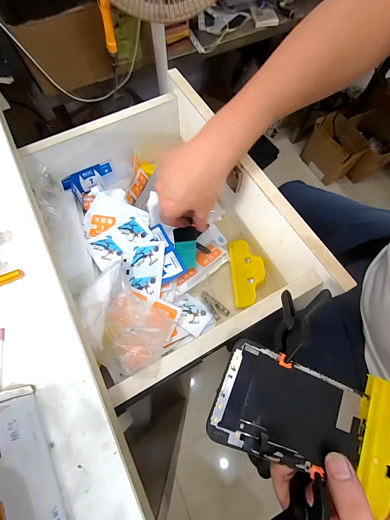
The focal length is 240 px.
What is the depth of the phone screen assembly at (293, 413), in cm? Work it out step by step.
Endpoints: (217, 392), (360, 448)
Actual size ~ 11.6 cm
Size in the image = sqrt((360 - 217)**2 + (448 - 392)**2) = 154 px
Depth = focal length * actual size / size in the image = 240 * 11.6 / 154 = 18.1 cm
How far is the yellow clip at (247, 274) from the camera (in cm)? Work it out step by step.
Endpoints: (240, 239), (247, 307)
Actual size ~ 10.0 cm
Size in the image = sqrt((247 - 240)**2 + (307 - 239)**2) = 68 px
Depth = focal length * actual size / size in the image = 240 * 10.0 / 68 = 35.3 cm
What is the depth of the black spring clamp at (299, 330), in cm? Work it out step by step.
Endpoints: (327, 289), (284, 363)
Actual size ~ 6.9 cm
Size in the image = sqrt((327 - 284)**2 + (363 - 289)**2) = 86 px
Depth = focal length * actual size / size in the image = 240 * 6.9 / 86 = 19.3 cm
